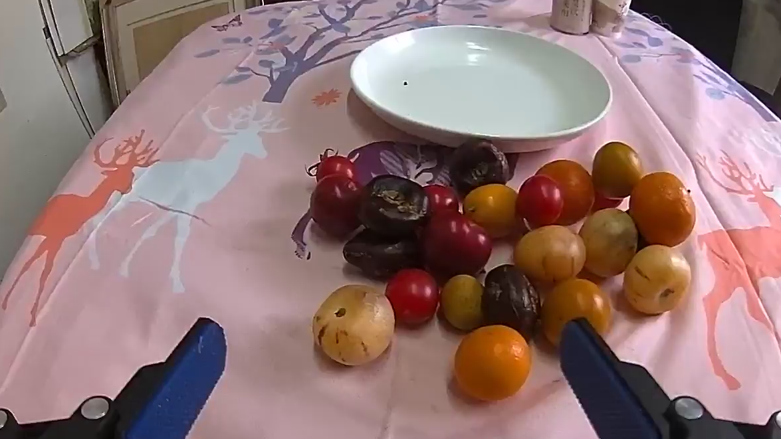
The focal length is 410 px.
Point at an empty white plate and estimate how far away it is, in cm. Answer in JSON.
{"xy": [481, 87], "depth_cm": 40.4}
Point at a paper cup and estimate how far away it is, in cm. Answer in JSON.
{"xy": [612, 6], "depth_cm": 51.0}
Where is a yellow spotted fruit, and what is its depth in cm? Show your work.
Position in the image: (353, 325)
Edge pixels: (312, 325), (394, 325)
Size in pixels = 394 − 312 = 82 px
Real size ≈ 4.1 cm
Depth = focal length × real size / size in pixels = 410 × 4.1 / 82 = 20.5 cm
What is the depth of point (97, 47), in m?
1.196
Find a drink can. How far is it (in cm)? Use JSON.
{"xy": [572, 2], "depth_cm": 52.2}
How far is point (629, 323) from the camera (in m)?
0.201
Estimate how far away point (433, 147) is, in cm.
34.1
